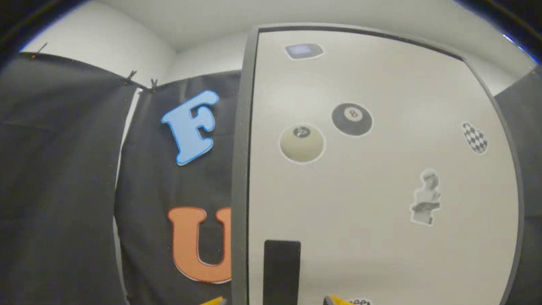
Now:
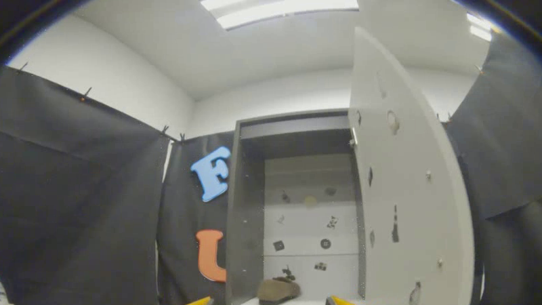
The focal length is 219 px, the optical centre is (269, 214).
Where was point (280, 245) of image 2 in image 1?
hidden
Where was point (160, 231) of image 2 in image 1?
[121, 209]
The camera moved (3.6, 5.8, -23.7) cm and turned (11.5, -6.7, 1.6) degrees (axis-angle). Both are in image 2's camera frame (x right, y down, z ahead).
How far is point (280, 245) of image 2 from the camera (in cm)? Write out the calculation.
Match in image 1: hidden, so can't triangulate
Estimated depth ~ 79.8 cm
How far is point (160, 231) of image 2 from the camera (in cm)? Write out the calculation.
Match in image 1: (121, 209)
Lens distortion: too large to triangulate
Estimated depth ~ 118.7 cm
